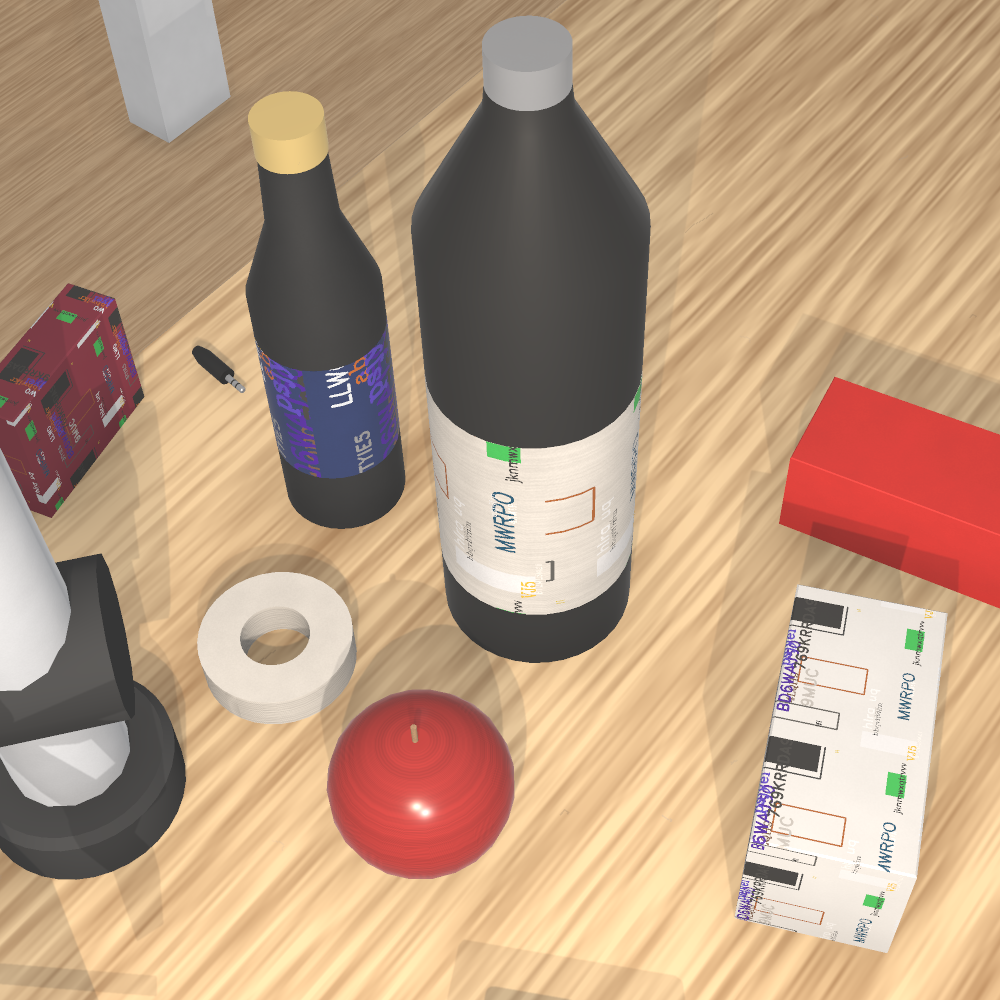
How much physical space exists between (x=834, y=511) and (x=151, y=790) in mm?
337

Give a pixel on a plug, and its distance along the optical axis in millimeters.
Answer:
(216, 367), 869 millimeters

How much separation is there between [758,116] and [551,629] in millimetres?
408

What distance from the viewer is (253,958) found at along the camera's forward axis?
2.223 feet

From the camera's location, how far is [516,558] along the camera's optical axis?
2.290 feet

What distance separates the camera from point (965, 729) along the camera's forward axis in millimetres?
734

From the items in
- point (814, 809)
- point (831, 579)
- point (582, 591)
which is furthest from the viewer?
point (831, 579)

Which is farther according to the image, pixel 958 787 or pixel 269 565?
pixel 269 565

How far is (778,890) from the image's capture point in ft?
2.139

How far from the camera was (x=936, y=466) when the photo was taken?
0.760 metres

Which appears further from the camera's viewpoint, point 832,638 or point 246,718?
point 246,718

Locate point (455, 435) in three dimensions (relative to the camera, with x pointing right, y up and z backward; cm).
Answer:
(-1.8, 2.6, -65.3)

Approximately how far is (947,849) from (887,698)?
0.278 feet

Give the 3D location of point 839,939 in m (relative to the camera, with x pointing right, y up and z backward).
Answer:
(0.138, -0.179, -0.672)

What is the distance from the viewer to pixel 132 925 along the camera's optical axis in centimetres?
68.8

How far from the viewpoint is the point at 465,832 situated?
65.4 cm

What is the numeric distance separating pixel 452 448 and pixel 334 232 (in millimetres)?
106

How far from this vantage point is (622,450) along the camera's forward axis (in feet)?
2.192
